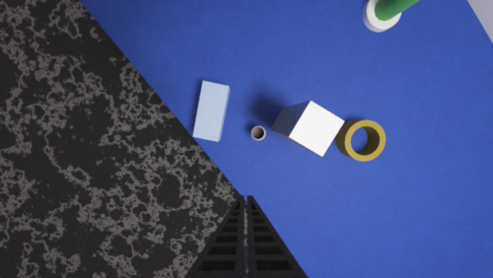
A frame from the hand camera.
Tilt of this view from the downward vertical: 6°
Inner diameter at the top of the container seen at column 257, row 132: 30 mm
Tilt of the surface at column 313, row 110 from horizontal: 0°
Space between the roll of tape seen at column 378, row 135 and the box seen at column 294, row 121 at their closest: 101 mm
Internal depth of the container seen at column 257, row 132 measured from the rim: 42 mm
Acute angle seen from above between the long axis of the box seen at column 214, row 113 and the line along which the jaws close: 78°
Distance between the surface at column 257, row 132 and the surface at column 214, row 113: 130 mm
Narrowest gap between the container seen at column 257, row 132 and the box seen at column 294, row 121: 18 mm
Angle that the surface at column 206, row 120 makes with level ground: 0°
